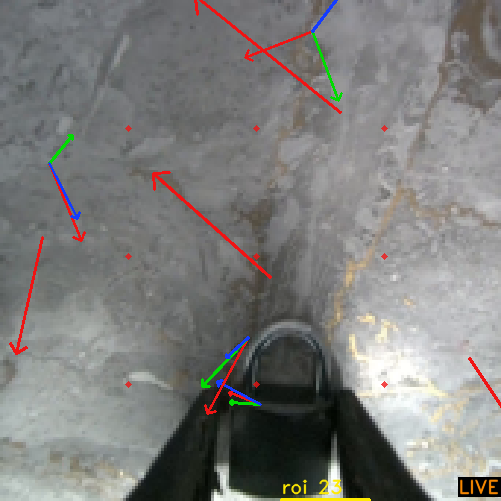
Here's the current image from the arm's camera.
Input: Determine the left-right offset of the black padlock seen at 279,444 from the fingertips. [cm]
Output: Right 0.1 cm
